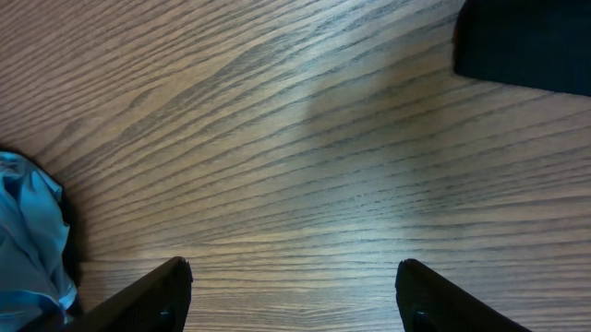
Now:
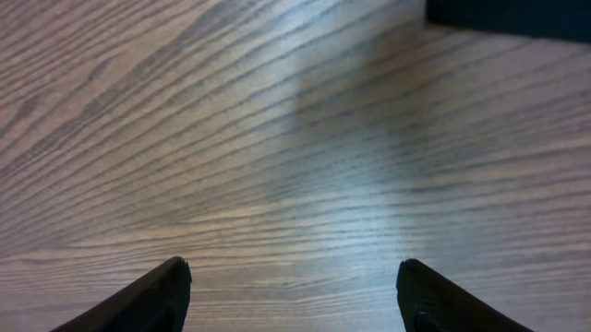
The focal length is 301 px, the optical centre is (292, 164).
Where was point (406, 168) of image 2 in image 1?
[428, 205]
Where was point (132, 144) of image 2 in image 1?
[164, 167]
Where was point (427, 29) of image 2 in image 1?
[453, 77]
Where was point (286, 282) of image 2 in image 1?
[303, 309]
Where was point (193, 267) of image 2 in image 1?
[210, 288]
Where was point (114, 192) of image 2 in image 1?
[142, 211]
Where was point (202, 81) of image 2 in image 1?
[236, 114]
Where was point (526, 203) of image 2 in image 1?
[548, 246]
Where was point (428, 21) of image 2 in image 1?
[454, 71]
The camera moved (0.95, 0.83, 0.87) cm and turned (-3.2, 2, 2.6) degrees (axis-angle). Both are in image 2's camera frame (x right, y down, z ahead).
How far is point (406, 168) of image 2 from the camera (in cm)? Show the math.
In image 1: (428, 205)
Lens distortion: small
Corrected for the turn = (428, 205) rotated by (3.2, -2, -2.6) degrees = (416, 182)
Shift in y = 182 − 168 = 14 px
Pixels from centre = 182 − 164 = 18 px
Depth = (focal length × move down − pixels from centre × move ahead) ÷ shift = (301 × 0.83 − 18 × 0.87) ÷ 14 = (249.83 − 15.66) ÷ 14 = 234.17 ÷ 14 = 16.7 cm
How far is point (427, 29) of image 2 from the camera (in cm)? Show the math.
In image 1: (453, 77)
Lens distortion: small
Corrected for the turn = (453, 77) rotated by (3.2, -2, -2.6) degrees = (438, 53)
Shift in y = 53 − 29 = 24 px
Pixels from centre = 53 − 164 = -111 px
Depth = (focal length × move down − pixels from centre × move ahead) ÷ shift = (301 × 0.83 − (-111) × 0.87) ÷ 24 = (249.83 − (-96.57)) ÷ 24 = 346.4 ÷ 24 = 14.4 cm
